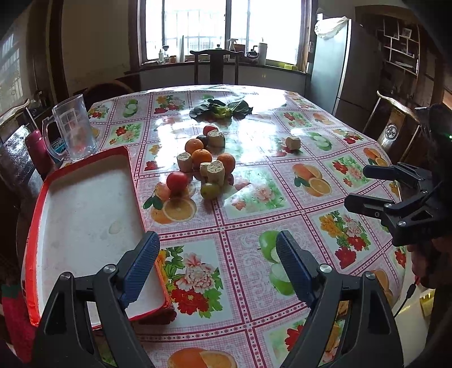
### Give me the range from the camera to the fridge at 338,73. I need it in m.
Looks like 1.010 m.

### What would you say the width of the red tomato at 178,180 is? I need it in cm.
Roughly 3.2 cm.

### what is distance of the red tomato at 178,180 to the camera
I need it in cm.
The camera is 24.7 cm from the red tomato at 178,180.

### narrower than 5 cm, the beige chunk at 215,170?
yes

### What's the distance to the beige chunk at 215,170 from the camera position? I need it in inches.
The depth is 9.8 in.

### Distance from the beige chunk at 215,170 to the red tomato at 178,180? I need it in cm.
Roughly 5.6 cm.

